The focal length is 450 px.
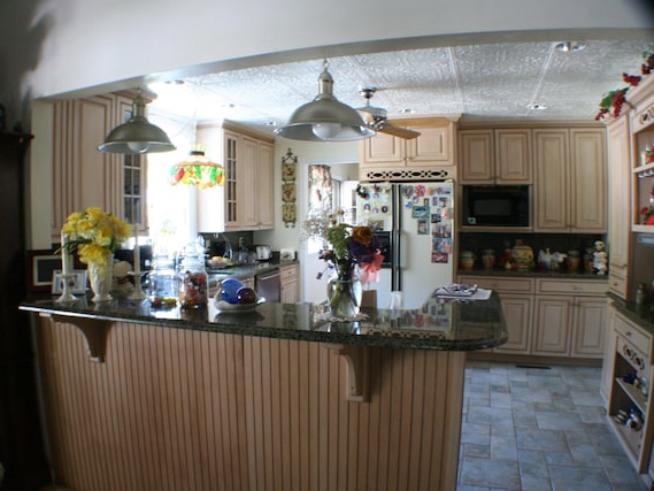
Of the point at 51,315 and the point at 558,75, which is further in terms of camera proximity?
the point at 558,75

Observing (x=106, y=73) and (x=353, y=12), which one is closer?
(x=353, y=12)

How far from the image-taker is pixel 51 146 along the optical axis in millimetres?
2369

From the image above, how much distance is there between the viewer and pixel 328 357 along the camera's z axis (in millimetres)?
1668

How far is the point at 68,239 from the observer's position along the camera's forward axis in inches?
81.6

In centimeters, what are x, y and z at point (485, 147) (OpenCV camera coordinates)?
(156, -96, 449)

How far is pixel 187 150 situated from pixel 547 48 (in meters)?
3.07

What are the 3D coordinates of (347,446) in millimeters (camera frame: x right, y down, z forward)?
(76, 746, 1680)

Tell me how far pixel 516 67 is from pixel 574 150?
1888mm

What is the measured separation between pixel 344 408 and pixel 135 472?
1102 millimetres

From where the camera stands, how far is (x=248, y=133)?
4807 millimetres

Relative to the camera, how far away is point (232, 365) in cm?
182

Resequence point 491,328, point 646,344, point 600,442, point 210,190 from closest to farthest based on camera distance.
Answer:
point 491,328, point 646,344, point 600,442, point 210,190

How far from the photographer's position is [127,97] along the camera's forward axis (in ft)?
9.67

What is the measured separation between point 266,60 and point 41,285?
161 centimetres

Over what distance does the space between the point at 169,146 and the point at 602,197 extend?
4.01 metres

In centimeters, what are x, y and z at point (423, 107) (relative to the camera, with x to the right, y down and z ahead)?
(86, -123, 405)

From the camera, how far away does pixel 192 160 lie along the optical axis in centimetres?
348

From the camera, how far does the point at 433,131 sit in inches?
172

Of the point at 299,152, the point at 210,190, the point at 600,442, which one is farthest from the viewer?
the point at 299,152

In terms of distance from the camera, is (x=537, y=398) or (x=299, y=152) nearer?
(x=537, y=398)

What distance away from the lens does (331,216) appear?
1.85 metres

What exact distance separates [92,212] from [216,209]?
2.40 metres
